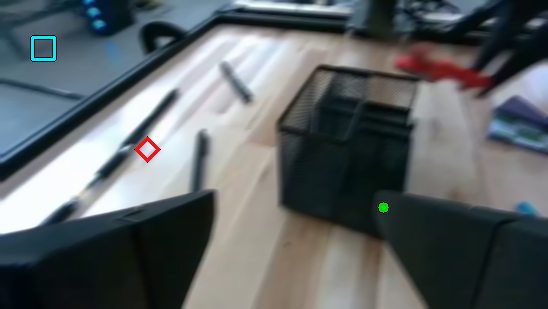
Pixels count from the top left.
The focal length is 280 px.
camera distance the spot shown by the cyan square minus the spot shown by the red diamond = 2367 millimetres
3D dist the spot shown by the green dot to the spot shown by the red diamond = 307 millimetres
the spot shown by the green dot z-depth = 105 millimetres
